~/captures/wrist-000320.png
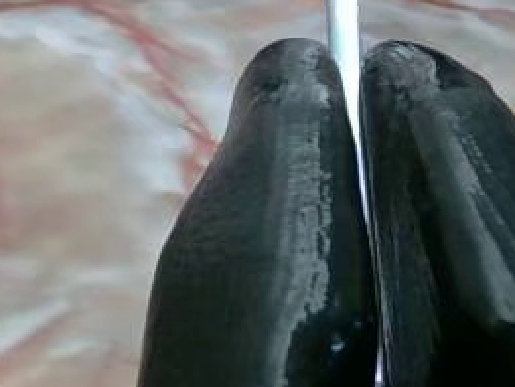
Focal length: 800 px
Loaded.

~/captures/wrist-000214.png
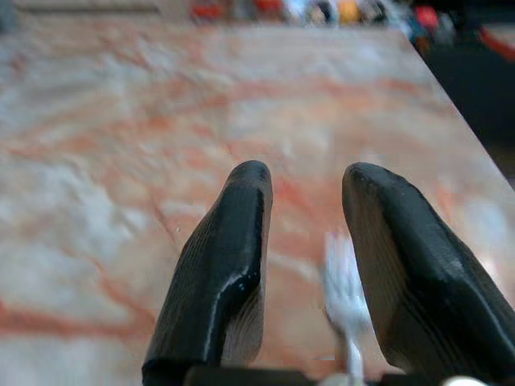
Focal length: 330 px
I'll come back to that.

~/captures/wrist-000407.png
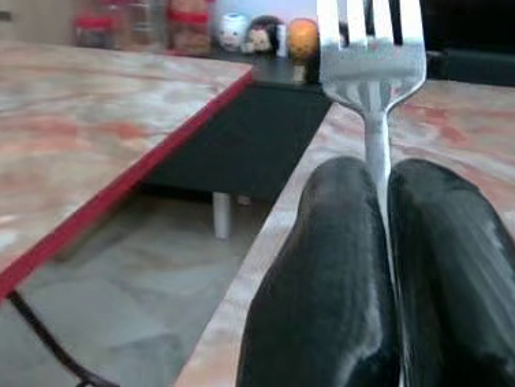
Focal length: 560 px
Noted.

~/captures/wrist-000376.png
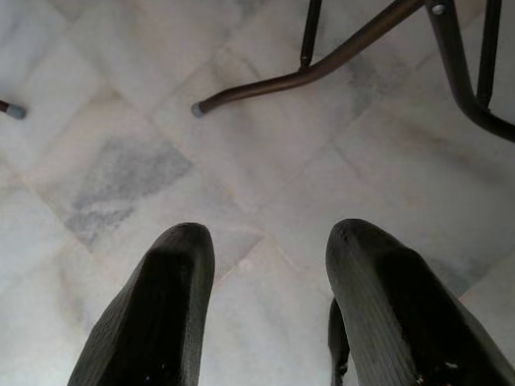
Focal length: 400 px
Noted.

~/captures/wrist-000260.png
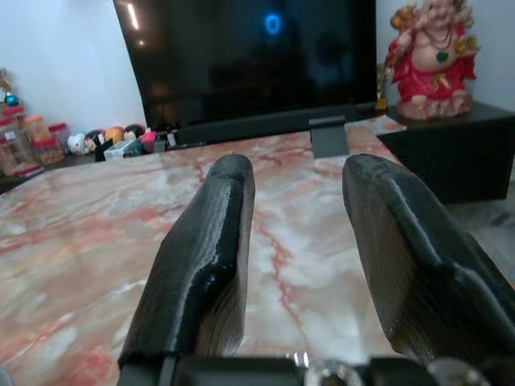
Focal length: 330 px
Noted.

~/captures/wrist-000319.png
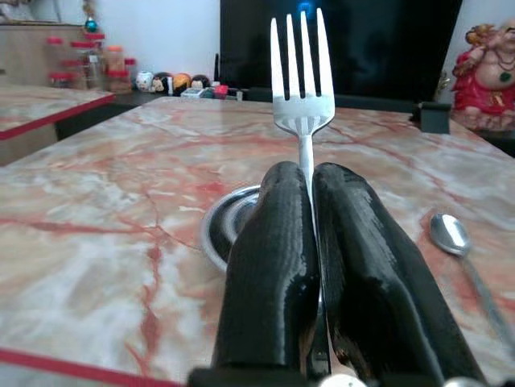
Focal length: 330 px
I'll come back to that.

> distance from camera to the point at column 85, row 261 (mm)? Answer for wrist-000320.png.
Its depth is about 280 mm.
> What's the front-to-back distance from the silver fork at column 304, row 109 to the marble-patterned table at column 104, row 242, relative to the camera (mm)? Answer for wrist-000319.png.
I'd say 213 mm.
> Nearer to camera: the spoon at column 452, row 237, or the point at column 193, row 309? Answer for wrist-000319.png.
I'd say the point at column 193, row 309.
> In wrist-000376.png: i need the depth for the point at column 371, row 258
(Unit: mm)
It's about 77 mm away.
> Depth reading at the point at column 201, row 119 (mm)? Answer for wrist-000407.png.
Depth: 685 mm.
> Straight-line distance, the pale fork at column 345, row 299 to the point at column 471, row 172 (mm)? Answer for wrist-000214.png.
Approximately 173 mm.
